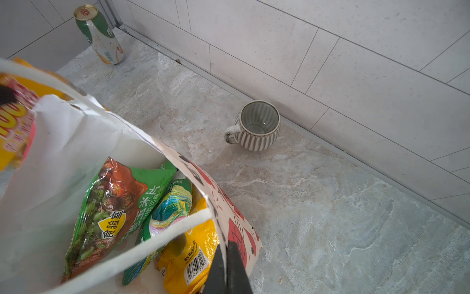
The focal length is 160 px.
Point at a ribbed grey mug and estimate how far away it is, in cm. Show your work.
Position in the image: (242, 134)
Edges: (236, 118), (278, 133)
Size in the image = √((278 − 236)² + (133 − 118)²) = 45 px
True size ≈ 9.2 cm
Depth = focal length × true size / size in the image = 160 × 9.2 / 45 = 32.7 cm
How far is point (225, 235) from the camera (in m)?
0.090
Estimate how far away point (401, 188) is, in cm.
38.9
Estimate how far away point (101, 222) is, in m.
0.182
